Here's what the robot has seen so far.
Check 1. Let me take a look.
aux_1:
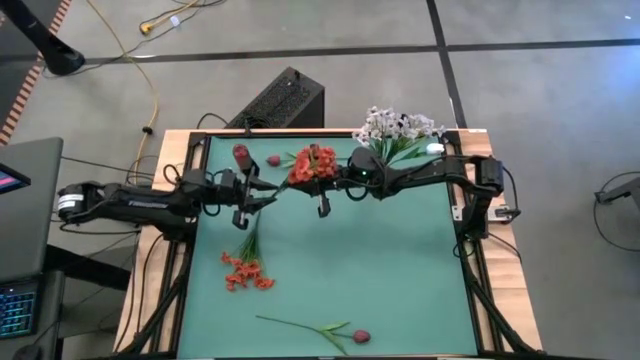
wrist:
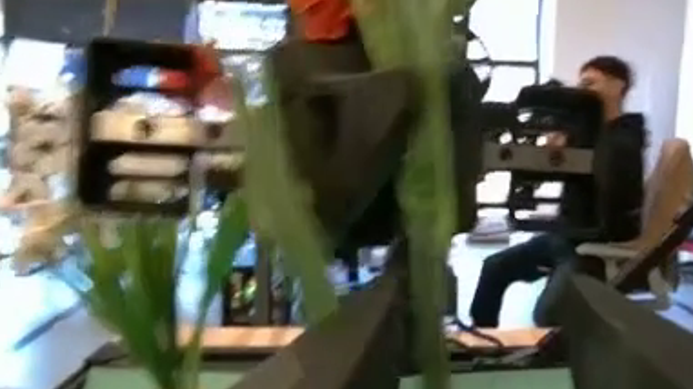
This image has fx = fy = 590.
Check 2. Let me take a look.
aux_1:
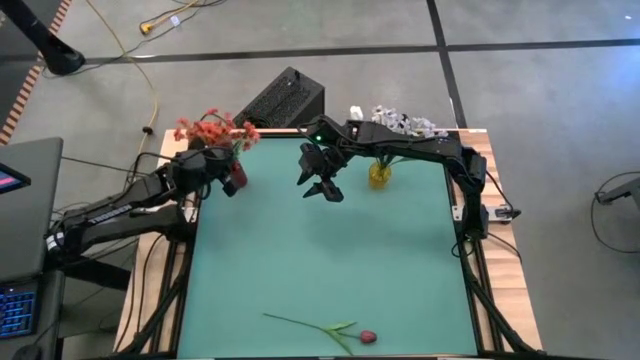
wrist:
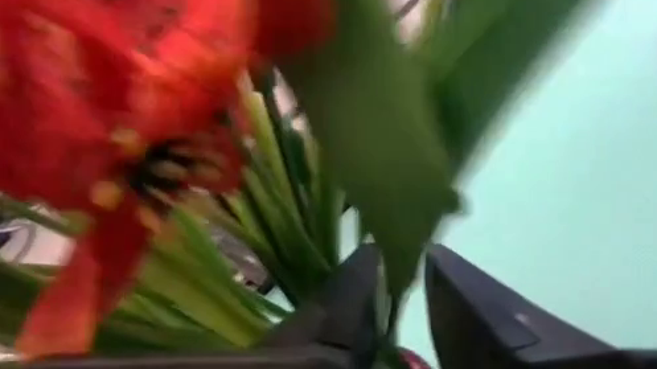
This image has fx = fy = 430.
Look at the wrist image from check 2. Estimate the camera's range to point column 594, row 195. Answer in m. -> 0.30
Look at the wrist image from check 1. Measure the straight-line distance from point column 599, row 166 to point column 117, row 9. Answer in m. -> 4.82
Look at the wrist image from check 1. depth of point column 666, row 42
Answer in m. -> 4.23
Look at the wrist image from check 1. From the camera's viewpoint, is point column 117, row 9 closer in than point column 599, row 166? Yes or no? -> no
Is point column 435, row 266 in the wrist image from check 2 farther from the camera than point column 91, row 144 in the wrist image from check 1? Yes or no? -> no
